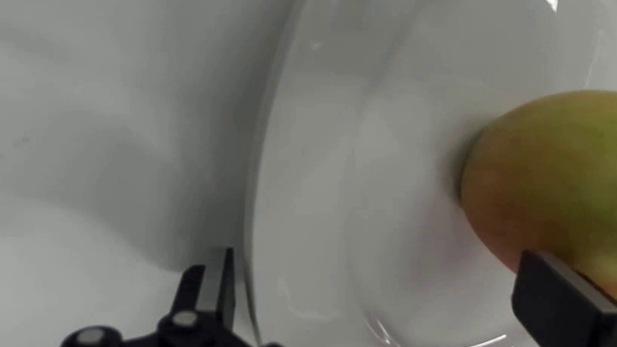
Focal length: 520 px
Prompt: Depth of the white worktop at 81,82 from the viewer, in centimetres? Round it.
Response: The camera sees the white worktop at 81,82 at a depth of 13 centimetres.

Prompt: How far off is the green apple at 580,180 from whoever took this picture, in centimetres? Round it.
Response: The camera is separated from the green apple at 580,180 by 16 centimetres.

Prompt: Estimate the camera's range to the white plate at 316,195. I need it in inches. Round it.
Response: In this image, the depth of the white plate at 316,195 is roughly 7 inches.

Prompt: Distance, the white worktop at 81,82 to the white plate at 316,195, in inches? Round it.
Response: The segment joining the white worktop at 81,82 and the white plate at 316,195 has a length of 3 inches.

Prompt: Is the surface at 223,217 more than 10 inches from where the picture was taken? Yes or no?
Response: no

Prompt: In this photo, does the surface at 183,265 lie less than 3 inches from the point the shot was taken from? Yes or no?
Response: no

